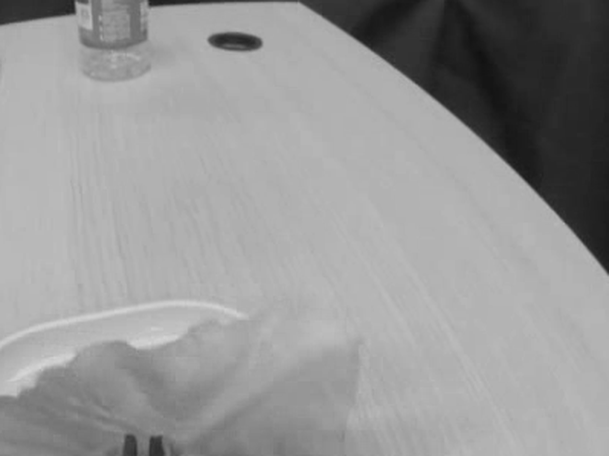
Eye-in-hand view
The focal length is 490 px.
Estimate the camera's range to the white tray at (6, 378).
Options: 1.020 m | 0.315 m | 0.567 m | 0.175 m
0.175 m
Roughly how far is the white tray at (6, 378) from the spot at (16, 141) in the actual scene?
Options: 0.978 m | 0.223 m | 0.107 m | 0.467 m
0.223 m
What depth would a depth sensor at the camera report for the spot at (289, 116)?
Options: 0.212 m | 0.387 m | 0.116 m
0.387 m
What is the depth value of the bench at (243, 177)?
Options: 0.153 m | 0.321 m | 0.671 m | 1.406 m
0.321 m
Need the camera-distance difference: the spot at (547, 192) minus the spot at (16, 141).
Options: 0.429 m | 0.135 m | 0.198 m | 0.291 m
0.429 m
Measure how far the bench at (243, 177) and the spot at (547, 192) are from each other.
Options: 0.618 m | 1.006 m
0.618 m
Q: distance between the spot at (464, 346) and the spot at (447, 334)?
0.012 m
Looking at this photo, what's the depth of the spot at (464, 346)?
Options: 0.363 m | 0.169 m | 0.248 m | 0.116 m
0.248 m
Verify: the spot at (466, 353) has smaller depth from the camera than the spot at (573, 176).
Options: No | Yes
Yes
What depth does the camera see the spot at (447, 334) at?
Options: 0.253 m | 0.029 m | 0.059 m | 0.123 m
0.253 m
